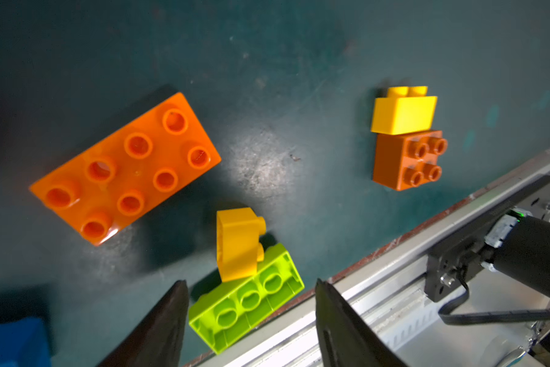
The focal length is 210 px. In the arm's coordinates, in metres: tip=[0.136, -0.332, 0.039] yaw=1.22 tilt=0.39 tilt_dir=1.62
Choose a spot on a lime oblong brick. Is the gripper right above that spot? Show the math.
Lime oblong brick: at (246, 298)
Where the gripper would land: (245, 275)
Offset right in the picture ~ 0.002 m
Offset up in the picture ~ -0.020 m
Picture right, in the arm's axes = (cos(yaw), sin(yaw)) = (cos(1.22), sin(1.22)) = (0.344, 0.939)
Picture up, in the arm's axes = (-sin(yaw), cos(yaw)) = (-0.939, 0.344)
Move = offset right * picture right + offset up * picture up = 0.002 * (0.344, 0.939) + (-0.020) * (-0.939, 0.344) = (0.019, -0.005) m
Goal = tip + move = (0.136, -0.332) + (0.019, -0.005) = (0.155, -0.337) m
Distance to move = sqrt(0.019**2 + (-0.005)**2) = 0.01965 m
Lined up (within 0.02 m)? 0.01965 < 0.02, so yes
